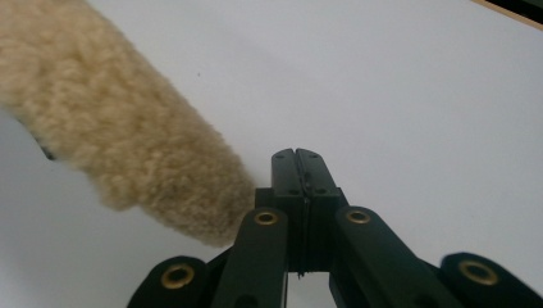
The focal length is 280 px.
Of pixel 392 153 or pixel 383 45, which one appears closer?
pixel 392 153

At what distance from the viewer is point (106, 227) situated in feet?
0.529

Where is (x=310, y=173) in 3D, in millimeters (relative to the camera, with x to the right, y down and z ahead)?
(13, 7, 93)

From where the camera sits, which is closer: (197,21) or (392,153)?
(392,153)

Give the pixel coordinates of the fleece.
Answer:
[114,128]

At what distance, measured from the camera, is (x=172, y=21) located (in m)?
0.263

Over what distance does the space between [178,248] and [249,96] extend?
12.3cm

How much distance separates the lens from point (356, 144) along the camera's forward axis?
211 millimetres

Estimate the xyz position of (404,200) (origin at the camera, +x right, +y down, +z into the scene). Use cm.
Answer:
(9.1, 3.2, 19.1)

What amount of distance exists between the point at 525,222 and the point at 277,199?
0.213 meters

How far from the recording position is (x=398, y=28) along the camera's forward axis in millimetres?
300

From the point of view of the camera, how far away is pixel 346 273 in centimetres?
6.8

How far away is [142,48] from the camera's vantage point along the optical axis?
0.239 metres

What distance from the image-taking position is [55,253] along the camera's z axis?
0.152 m

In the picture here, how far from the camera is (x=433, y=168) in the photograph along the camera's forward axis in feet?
0.682

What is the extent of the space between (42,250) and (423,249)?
0.731ft

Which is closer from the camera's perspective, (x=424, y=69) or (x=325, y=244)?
(x=325, y=244)

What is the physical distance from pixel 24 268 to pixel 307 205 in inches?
6.40
